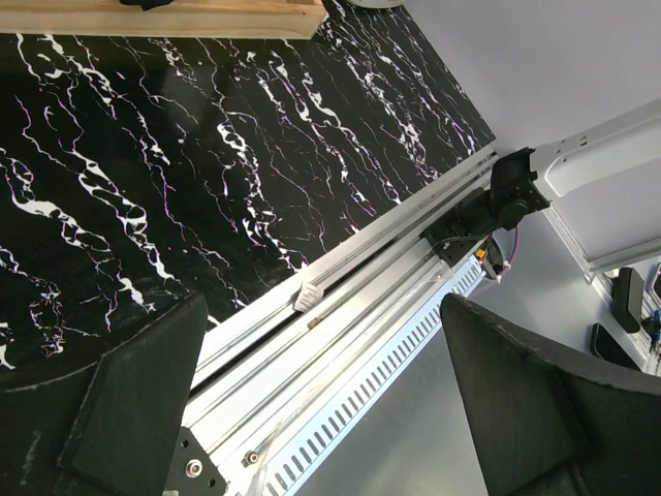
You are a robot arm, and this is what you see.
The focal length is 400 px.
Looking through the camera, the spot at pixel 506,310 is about 643 millimetres away.
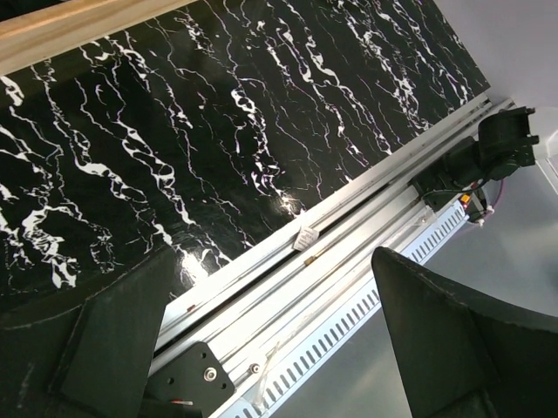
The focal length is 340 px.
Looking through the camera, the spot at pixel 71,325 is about 77 millimetres away.
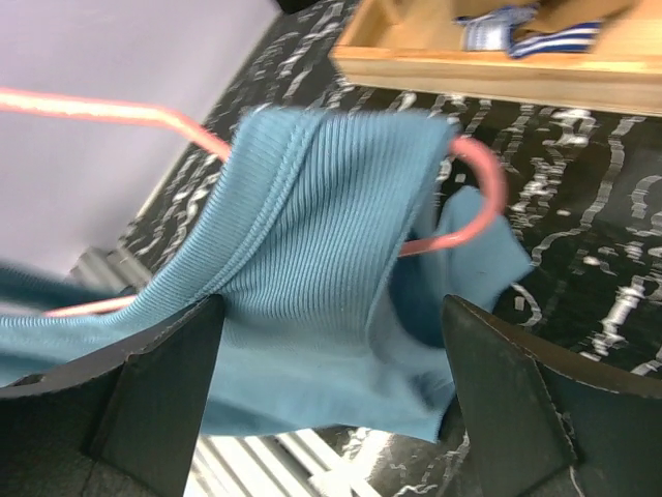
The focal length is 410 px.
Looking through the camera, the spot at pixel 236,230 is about 125 millimetres away.
